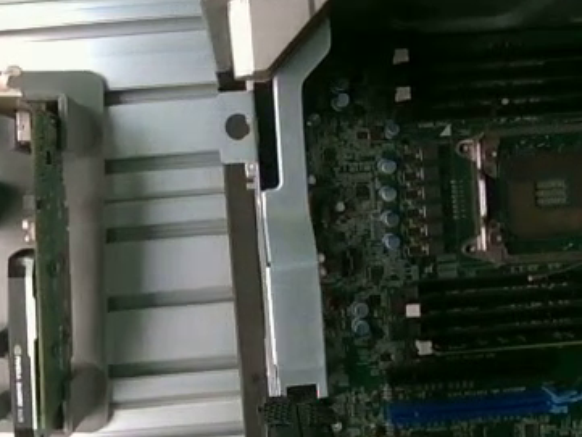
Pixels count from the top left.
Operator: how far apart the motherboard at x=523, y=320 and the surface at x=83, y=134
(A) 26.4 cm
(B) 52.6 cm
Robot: A
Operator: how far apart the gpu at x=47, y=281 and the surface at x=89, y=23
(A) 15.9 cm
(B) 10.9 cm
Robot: A
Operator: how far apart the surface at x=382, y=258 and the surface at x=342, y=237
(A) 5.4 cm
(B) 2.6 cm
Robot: B
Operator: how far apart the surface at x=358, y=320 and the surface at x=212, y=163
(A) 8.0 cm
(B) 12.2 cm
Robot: B
